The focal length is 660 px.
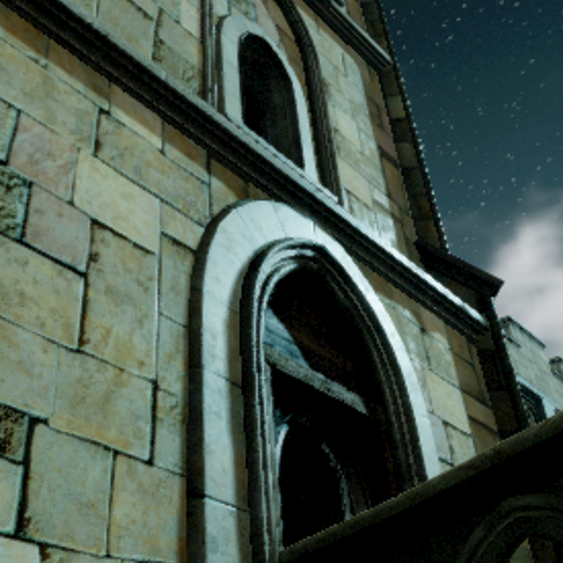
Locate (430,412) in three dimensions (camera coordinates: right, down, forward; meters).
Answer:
(1.19, 1.13, 5.78)

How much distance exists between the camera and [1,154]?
3.28 meters

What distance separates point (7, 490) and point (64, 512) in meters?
0.28

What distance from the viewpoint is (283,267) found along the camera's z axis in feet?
16.1

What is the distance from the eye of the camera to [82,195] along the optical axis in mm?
3636

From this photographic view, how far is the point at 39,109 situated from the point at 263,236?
72.2 inches

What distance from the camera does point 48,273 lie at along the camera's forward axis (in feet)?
10.3

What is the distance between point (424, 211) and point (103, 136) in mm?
5213

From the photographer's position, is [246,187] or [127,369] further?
[246,187]

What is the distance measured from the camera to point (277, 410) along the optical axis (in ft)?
14.1

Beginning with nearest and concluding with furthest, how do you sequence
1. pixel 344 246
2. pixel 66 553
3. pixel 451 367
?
pixel 66 553 < pixel 344 246 < pixel 451 367

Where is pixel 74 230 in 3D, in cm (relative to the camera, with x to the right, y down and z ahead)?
(-112, -27, 344)

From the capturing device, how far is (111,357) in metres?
3.21

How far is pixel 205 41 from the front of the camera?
6252mm

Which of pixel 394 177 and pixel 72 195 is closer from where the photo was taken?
pixel 72 195

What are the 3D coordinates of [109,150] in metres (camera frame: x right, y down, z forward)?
(-1.08, -0.80, 4.03)

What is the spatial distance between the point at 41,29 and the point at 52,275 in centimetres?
181

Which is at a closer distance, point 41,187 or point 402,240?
point 41,187

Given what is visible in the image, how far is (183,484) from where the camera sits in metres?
3.18

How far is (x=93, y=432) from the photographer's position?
2884 mm

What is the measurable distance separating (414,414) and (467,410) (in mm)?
1359

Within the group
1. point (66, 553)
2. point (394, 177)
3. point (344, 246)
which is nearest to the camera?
point (66, 553)

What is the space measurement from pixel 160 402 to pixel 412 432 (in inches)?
96.3
